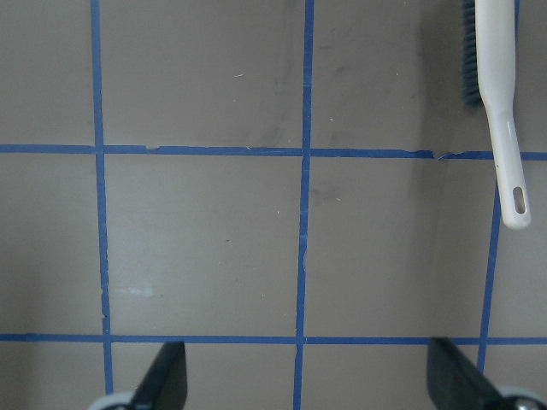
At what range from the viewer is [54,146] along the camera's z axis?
0.468 meters

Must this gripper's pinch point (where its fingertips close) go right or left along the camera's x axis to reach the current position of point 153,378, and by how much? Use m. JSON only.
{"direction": "left", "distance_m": 0.048}

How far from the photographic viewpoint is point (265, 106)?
0.466 metres

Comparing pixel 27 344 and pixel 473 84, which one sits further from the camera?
pixel 27 344

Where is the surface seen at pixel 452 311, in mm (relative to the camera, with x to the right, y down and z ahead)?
(228, 135, 508)

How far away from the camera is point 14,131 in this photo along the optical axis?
0.465 m

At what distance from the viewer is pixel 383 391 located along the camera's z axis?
0.523 m

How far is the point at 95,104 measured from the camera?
1.517 ft

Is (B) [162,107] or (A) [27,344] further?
(A) [27,344]

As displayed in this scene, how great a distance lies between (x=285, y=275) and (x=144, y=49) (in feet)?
1.034

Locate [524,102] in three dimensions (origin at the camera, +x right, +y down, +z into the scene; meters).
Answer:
(0.297, -0.123, 0.470)

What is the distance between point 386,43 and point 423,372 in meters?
0.417

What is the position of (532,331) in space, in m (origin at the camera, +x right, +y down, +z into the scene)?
(0.336, 0.164, 0.514)

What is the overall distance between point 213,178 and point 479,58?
1.051 feet

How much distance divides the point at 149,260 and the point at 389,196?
0.306 metres

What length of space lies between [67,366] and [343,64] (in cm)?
51.0

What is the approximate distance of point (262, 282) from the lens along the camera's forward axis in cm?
49.8

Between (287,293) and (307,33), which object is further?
(287,293)

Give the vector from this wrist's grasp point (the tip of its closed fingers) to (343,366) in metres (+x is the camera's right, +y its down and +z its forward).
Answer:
(0.077, 0.150, 0.356)

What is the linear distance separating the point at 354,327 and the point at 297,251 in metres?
0.125

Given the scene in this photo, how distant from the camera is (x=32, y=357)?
0.507 metres

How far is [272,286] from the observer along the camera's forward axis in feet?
1.636

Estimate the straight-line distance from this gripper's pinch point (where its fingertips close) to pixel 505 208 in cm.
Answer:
33.5

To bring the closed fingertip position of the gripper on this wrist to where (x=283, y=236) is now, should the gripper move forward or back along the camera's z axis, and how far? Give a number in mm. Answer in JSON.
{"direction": "forward", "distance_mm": 329}

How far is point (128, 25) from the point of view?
45.0cm
